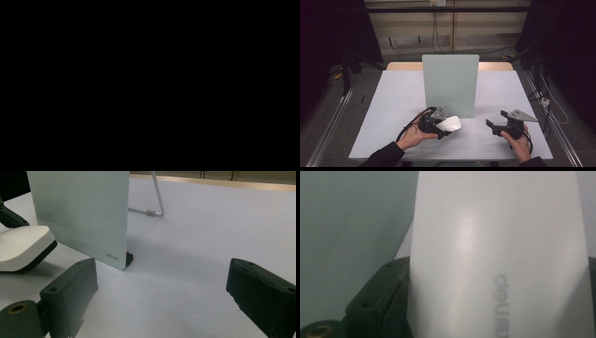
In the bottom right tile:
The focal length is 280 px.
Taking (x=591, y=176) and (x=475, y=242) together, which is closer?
(x=475, y=242)

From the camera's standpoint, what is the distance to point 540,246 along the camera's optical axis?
0.085 meters

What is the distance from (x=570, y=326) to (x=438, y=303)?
0.039 metres

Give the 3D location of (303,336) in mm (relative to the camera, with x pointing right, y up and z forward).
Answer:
(-33, -19, 65)

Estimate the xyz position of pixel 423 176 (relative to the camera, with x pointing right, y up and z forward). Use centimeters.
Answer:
(-0.8, 2.7, 9.8)

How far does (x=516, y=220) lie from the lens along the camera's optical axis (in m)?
0.088

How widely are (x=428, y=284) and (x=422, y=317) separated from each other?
1.0cm

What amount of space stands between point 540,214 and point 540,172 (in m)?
0.016

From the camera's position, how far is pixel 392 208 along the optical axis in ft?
0.529

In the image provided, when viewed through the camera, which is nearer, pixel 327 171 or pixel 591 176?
pixel 327 171

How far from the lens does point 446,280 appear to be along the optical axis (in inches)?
3.33

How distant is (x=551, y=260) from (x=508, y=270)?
0.046 ft

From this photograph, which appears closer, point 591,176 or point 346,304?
point 346,304

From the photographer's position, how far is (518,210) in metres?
0.089

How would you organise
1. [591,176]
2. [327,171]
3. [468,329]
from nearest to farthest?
[468,329], [327,171], [591,176]

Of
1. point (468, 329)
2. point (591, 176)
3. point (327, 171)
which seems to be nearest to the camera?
point (468, 329)

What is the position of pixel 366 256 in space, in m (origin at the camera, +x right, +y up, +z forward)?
(-0.043, -0.001, 0.148)

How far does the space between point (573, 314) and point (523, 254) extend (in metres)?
0.023

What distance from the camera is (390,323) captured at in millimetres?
71

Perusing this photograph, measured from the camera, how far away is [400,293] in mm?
81

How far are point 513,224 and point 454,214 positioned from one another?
1.9cm

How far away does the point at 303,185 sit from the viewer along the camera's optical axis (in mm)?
117

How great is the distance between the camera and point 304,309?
4.85 inches
